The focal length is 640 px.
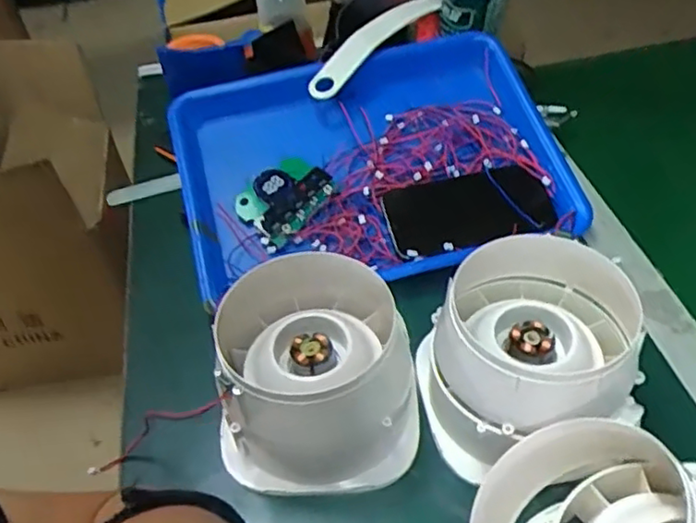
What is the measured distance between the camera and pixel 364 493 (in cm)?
41.9

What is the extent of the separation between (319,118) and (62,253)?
0.684 m

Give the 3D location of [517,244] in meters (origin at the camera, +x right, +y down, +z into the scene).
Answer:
(0.115, -0.012, 0.436)

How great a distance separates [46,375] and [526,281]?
3.765 feet

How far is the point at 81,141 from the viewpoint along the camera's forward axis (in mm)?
1247

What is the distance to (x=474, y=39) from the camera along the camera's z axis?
645 mm

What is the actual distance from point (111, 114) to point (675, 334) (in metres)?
1.294

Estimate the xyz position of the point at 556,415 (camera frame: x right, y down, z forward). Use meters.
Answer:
(0.121, 0.089, 0.373)

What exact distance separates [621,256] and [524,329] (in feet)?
0.563

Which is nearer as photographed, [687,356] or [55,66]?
[687,356]

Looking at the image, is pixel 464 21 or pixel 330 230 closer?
pixel 330 230

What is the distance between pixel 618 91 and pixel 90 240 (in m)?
0.851

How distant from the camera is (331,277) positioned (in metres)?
0.446

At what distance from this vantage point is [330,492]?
1.375ft

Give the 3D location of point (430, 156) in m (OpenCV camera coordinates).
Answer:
(0.077, -0.098, 0.598)

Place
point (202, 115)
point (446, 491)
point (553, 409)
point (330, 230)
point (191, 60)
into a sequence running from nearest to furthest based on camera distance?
1. point (553, 409)
2. point (446, 491)
3. point (330, 230)
4. point (202, 115)
5. point (191, 60)

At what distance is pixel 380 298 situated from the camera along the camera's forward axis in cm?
44.6

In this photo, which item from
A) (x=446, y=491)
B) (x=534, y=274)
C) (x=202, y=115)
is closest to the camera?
(x=446, y=491)

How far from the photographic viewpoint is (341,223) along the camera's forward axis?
21.99 inches

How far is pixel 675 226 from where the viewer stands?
0.934 m

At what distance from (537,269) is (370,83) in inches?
11.48

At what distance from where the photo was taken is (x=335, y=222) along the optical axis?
0.560 meters

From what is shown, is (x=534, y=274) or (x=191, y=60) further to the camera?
(x=191, y=60)
